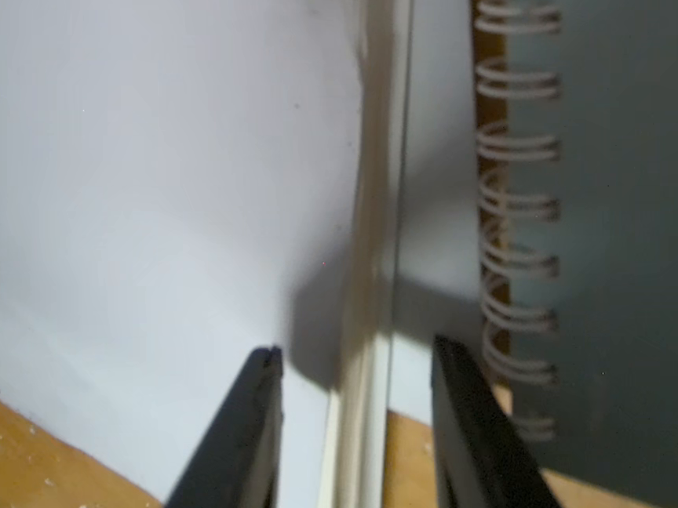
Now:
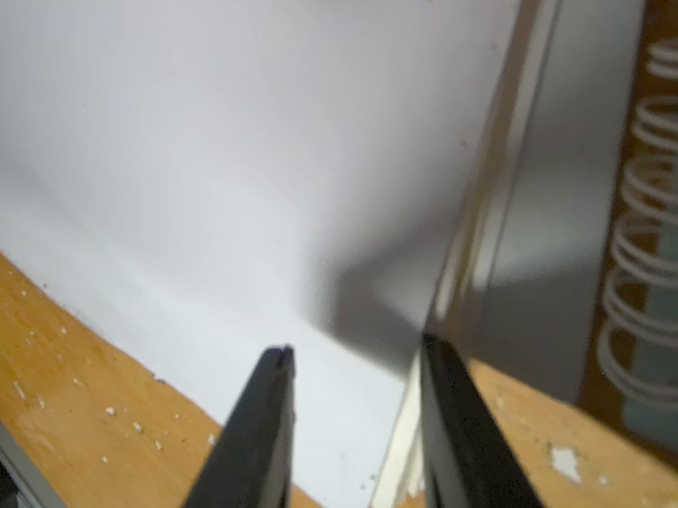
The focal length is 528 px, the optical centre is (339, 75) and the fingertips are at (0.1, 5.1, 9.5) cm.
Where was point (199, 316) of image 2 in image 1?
[150, 399]
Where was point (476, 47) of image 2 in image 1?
[337, 144]
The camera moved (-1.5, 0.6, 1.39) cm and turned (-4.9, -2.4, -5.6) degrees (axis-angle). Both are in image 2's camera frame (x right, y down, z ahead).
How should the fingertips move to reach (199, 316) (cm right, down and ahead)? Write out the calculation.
Same point in image 1: (150, 399)
Lens distortion: small
With the camera's turn undone = (150, 399) rotated by (4.9, 2.4, 5.6) degrees = (156, 318)
Parallax in x = 156 - 199 = -43 px
Pixels from centre = 156 - 339 = -183 px
Depth = (focal length * move right - pixels from centre * move ahead) / parallax = (528 * (-1.5) - (-183) * 1.39) / (-43) = (-792 - (-254.37)) / (-43) = -537.63 / (-43) = 12.5 cm
Right of the camera: about -3.3 cm
Down from the camera: about 5.3 cm
Offset = (right, down, depth) - fingertips = (-3.3, 5.3, 12.5) - (0.1, 5.1, 9.5) = (-3.4, 0.2, 3.0) cm
Would the fingertips close on that exact spot? no
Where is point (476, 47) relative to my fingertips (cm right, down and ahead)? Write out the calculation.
Same point in image 1: (337, 144)
Lens distortion: small
With the camera's turn undone = (337, 144) rotated by (4.9, 2.4, 5.6) degrees = (355, 99)
Parallax in x = 355 - 476 = -121 px
Pixels from centre = 355 - 339 = 16 px
Depth = (focal length * move right - pixels from centre * move ahead) / parallax = (528 * (-1.5) - 16 * 1.39) / (-121) = (-792 - 22.24) / (-121) = -814.24 / (-121) = 6.7 cm
Right of the camera = (x - centre x) * depth / focal length = (476 - 339) * 6.7 / 528 = 1.7 cm
Down from the camera = (y - centre y) * depth / focal length = (47 - 75) * 6.7 / 528 = -0.4 cm
Offset = (right, down, depth) - fingertips = (1.7, -0.4, 6.7) - (0.1, 5.1, 9.5) = (1.6, -5.5, -2.8) cm
Would the fingertips close on that exact spot? no
